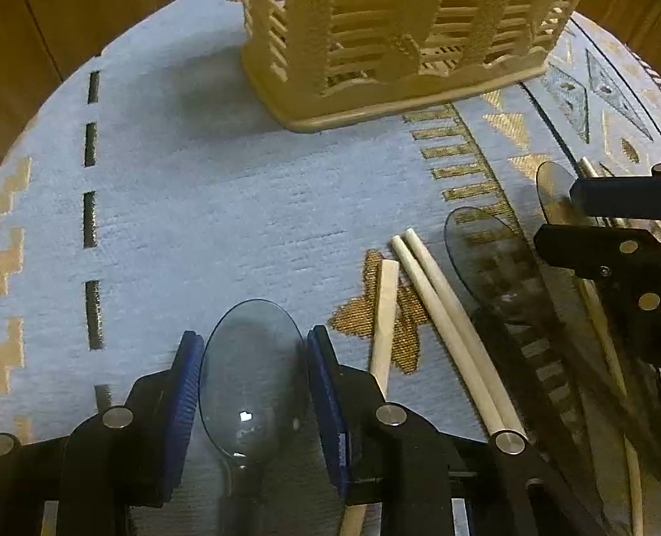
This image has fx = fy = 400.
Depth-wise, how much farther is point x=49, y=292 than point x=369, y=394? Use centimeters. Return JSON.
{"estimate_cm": 3.0}
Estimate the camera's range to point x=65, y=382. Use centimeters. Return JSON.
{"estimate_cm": 11.3}
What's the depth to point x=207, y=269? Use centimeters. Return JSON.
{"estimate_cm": 13.6}
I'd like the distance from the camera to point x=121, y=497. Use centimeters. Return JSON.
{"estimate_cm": 5.6}
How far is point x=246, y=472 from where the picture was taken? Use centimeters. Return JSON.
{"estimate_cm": 10.6}
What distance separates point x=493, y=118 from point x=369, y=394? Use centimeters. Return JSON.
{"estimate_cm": 15.5}
